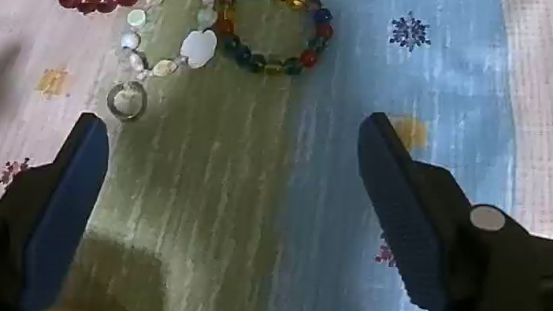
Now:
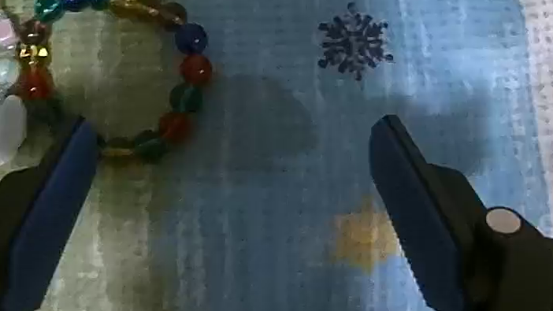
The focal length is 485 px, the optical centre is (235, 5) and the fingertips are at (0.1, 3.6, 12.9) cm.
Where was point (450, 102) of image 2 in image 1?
[460, 72]
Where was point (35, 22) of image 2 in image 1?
out of view
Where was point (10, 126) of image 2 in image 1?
[206, 47]
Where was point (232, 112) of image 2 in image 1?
[340, 56]
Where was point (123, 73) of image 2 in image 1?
[279, 29]
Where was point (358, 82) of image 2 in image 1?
[410, 52]
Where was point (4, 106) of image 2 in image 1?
[204, 35]
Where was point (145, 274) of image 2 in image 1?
[276, 141]
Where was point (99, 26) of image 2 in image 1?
[267, 3]
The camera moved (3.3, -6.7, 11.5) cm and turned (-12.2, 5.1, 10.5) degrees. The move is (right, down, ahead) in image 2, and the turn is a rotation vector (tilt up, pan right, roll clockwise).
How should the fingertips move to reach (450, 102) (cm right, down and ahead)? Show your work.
In image 1: (460, 72)
Lens distortion: large, but it has little effect on this depth
Without the rotation = (460, 72) rotated by (12.2, -5.1, -10.5) degrees = (409, -69)
Shift in y = -69 - 102 = -171 px
Pixels from centre = -69 - 5 = -74 px
Depth = (focal length × move down - pixels from centre × move ahead) / shift = (485 × (-6.7) - (-74) × 11.5) / (-171) = (-3249.5 - (-851)) / (-171) = -2398.5 / (-171) = 14.0 cm
Right of the camera ≈ 6.8 cm
Down from the camera ≈ 3.1 cm
Offset = (right, down, depth) - fingertips = (6.8, 3.1, 14.0) - (0.1, 3.6, 12.9) = (6.7, -0.5, 1.1) cm
Would closing now pinch that exact spot? no
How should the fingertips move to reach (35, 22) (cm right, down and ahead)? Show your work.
In image 1: out of view, so can't triangulate
Estimated depth ≈ 15.6 cm
Right of the camera ≈ -6.8 cm
Down from the camera ≈ 0.6 cm
Offset = (right, down, depth) - fingertips = (-6.8, 0.6, 15.6) - (0.1, 3.6, 12.9) = (-6.9, -3.0, 2.7) cm
Would closing now pinch that exact spot? no
